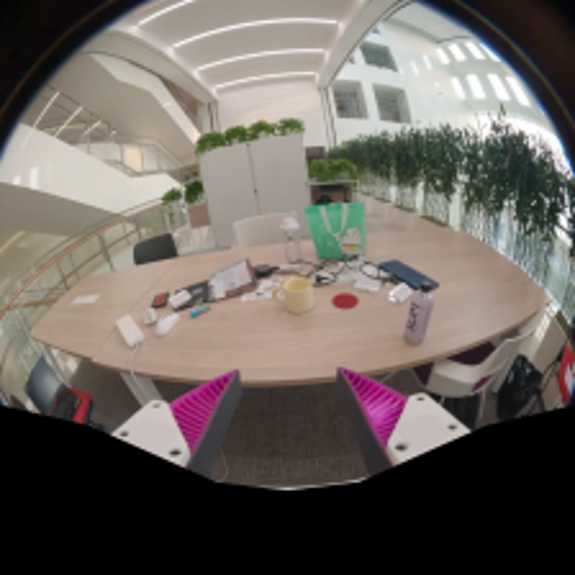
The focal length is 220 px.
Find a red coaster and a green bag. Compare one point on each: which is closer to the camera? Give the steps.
Red coaster: at (345, 301), depth ≈ 75.6 cm
Green bag: at (337, 229), depth ≈ 100.2 cm
Compare the depths: 75.6 < 100.2
Answer: red coaster
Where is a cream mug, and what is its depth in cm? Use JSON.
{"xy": [296, 293], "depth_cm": 69.7}
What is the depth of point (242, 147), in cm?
276.7
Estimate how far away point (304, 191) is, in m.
3.079
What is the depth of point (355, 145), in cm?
446.8
